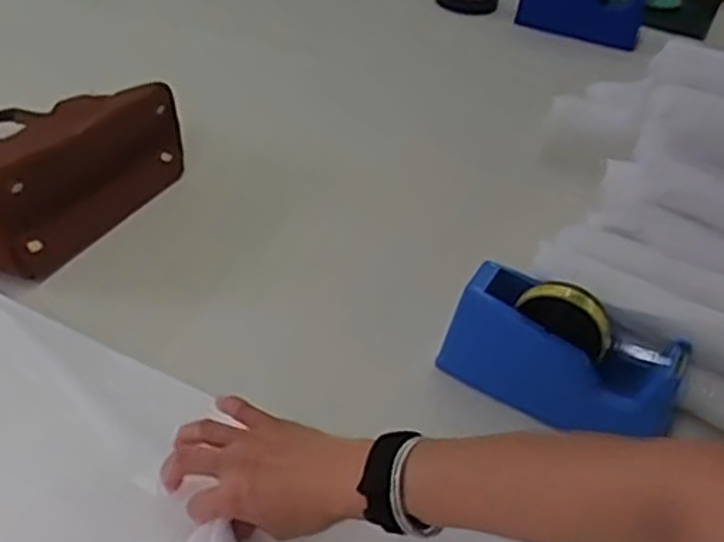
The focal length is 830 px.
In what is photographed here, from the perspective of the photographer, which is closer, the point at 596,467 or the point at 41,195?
the point at 596,467

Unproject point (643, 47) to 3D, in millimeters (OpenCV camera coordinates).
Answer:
(429, -340, 1267)

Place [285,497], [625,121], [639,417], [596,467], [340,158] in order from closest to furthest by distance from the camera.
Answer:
[596,467] < [285,497] < [639,417] < [625,121] < [340,158]

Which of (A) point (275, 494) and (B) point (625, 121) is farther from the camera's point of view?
(B) point (625, 121)

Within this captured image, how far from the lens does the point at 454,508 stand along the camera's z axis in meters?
0.473

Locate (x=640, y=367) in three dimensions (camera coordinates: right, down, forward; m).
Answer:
(0.224, 0.078, 0.668)

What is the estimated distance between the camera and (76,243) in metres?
0.869

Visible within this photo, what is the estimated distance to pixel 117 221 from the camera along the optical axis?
0.930 meters

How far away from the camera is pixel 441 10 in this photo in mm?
1341

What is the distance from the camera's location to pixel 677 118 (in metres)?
0.815

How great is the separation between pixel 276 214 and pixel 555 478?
680 millimetres

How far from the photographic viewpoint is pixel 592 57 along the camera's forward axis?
1213 mm

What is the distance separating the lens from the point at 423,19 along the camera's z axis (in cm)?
131.0

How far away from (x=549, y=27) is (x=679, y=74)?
1.666 ft

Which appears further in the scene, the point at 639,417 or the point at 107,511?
the point at 639,417

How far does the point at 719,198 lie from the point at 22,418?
24.58 inches

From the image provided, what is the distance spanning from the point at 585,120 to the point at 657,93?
0.681 feet

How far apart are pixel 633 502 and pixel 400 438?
167 millimetres

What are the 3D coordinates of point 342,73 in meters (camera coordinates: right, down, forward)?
(-0.029, -0.288, 1.214)

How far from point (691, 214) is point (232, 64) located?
0.722m

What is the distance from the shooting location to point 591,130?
103.4 centimetres

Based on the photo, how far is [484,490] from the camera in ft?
1.489

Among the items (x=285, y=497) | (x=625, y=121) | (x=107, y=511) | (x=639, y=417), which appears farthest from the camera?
(x=625, y=121)
